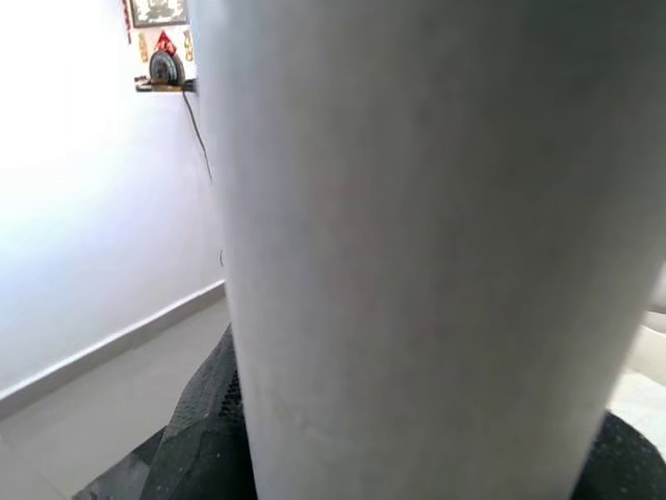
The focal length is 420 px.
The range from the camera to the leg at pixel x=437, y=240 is 0.046 metres.
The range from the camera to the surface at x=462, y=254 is 0.046 metres.
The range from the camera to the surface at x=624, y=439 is 0.065 metres.
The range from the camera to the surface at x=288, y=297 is 0.054 metres.
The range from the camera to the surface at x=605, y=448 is 0.065 metres.
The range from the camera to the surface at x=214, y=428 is 0.064 metres.
